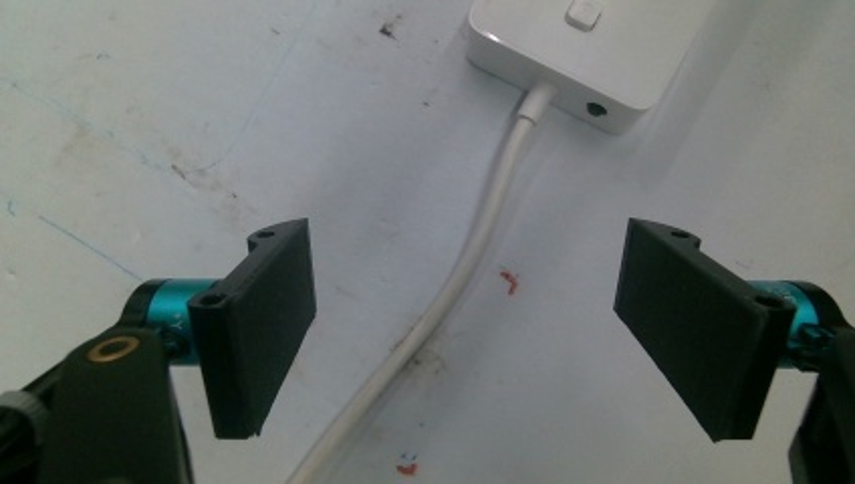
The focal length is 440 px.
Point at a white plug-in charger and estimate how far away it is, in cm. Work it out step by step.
Location: (603, 47)
Edges: (476, 66), (678, 66)
Span in the image = 678 − 476 = 202 px
Real span ≈ 8.4 cm
Distance from the camera = focal length × real span ÷ span in the image = 440 × 8.4 ÷ 202 = 18.3 cm
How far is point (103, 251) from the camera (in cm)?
22.2
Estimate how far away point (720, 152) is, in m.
0.20
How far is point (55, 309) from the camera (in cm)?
22.1
